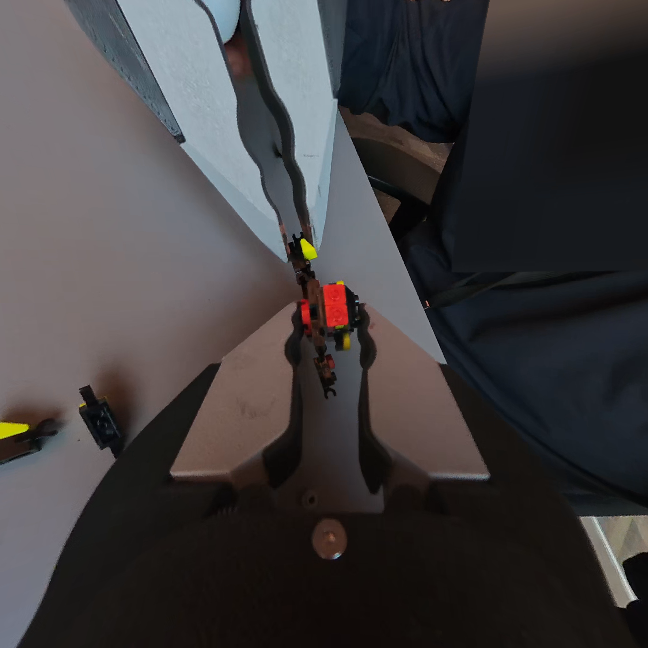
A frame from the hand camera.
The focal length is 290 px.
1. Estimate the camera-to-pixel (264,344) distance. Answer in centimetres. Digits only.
10.3
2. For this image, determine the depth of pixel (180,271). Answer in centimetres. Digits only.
15.6
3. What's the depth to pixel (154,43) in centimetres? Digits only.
10.1
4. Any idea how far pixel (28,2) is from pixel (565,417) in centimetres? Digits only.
44.0
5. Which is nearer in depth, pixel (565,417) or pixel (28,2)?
pixel (28,2)
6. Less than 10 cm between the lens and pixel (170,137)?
No.
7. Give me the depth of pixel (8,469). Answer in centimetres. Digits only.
9.8
